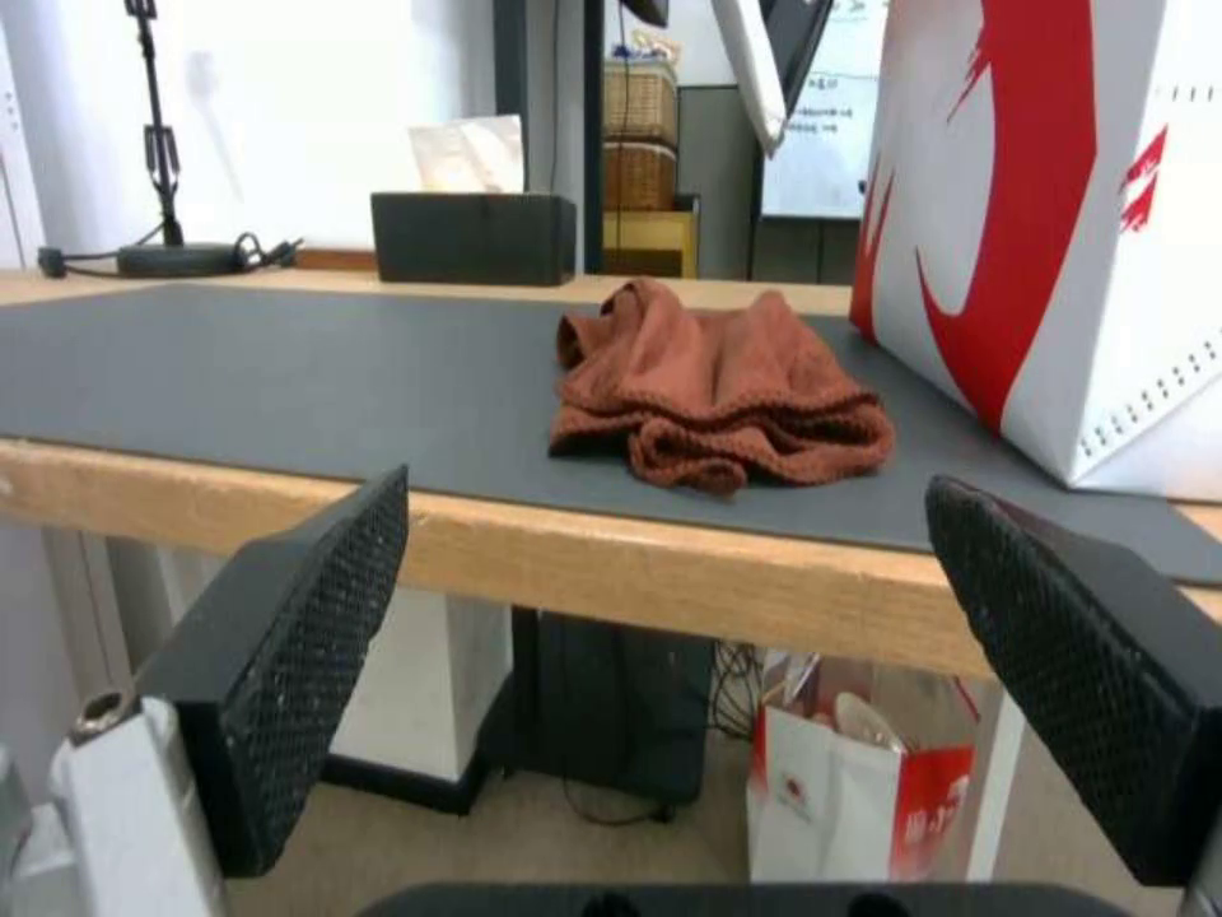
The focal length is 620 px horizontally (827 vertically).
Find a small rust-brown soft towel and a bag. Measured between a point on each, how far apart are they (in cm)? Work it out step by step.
Small rust-brown soft towel: pixel (719, 399), depth: about 22.4 cm
Bag: pixel (1041, 246), depth: about 22.6 cm
Gap across the image: about 12.6 cm
Depth gap = 22.6 - 22.4 = 0.2 cm
Distance = sqrt(gap across the image^2 + depth gap^2) = sqrt(12.6^2 + 0.2^2) = 12.6 cm
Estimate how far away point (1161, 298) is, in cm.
19.1
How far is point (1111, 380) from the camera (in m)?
0.200
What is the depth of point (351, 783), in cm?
118.9
